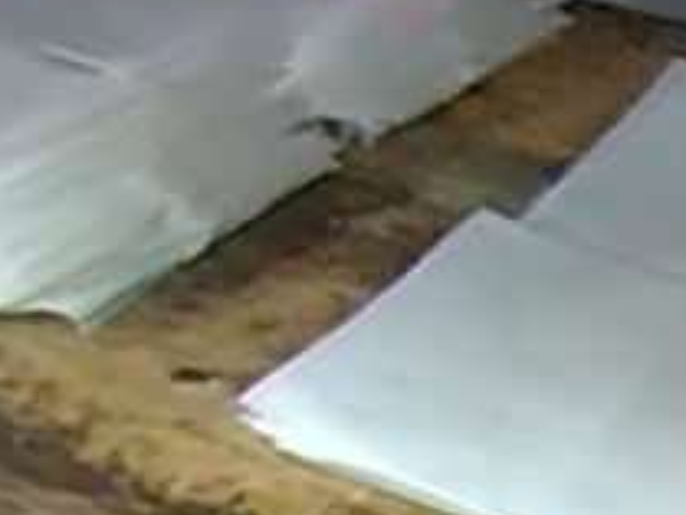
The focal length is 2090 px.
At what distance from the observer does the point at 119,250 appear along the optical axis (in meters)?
0.837

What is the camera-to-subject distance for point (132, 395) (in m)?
0.761

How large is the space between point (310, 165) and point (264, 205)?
34 mm

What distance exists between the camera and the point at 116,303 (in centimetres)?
82.3

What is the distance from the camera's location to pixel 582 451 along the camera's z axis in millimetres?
719

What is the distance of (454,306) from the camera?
0.775m

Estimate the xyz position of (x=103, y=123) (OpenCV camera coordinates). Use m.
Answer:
(-0.094, -0.053, 0.838)

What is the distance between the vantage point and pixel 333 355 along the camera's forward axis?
753 mm

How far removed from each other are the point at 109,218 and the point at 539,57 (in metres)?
0.292

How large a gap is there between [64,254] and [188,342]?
64mm

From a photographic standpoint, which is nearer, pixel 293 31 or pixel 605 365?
pixel 605 365

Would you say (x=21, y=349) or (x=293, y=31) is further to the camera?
(x=293, y=31)

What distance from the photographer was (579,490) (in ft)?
2.315

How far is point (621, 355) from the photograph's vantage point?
0.754 m

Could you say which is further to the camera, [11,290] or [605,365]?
[11,290]

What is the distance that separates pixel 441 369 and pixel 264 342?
3.73 inches

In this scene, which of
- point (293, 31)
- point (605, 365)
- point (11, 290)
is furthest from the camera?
point (293, 31)

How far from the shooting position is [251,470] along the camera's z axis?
2.359 ft

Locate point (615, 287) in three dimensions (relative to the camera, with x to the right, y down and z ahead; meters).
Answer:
(0.104, 0.011, 0.790)

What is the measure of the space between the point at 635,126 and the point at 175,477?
0.309 meters

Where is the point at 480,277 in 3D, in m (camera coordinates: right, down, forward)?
(0.053, 0.008, 0.796)

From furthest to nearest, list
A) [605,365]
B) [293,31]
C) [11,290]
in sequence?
1. [293,31]
2. [11,290]
3. [605,365]

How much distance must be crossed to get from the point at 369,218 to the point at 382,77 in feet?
0.318
